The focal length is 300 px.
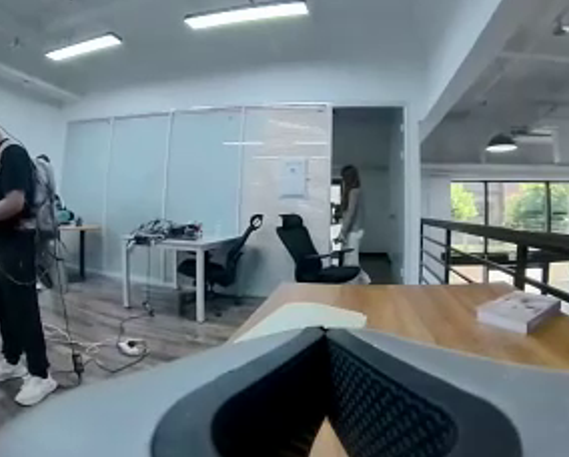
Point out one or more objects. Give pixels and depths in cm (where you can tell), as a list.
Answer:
- folder (301, 319)
- table (431, 311): 90.7 cm

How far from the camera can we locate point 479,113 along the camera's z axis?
4.87m

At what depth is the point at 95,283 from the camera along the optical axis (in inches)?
150.47

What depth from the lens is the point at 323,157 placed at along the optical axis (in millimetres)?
3511

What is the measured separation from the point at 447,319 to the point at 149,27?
15.614 ft

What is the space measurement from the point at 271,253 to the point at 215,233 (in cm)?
76.0

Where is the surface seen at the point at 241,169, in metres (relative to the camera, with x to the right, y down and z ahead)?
(-0.550, -0.735, 3.745)

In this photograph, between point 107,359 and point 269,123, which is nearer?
point 107,359

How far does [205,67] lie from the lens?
3.77 meters

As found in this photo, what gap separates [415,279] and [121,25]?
16.952 feet

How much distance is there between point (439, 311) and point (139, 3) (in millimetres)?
4460

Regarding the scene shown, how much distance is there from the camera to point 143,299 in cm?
338.5

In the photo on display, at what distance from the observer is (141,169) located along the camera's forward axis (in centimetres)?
408.9

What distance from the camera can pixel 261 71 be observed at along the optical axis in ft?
11.81

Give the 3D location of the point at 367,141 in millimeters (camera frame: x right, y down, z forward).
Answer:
(1556, -1636, 5355)

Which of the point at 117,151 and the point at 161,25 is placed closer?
the point at 161,25

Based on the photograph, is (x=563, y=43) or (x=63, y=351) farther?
(x=563, y=43)

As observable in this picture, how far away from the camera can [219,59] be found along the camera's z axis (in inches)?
146.37
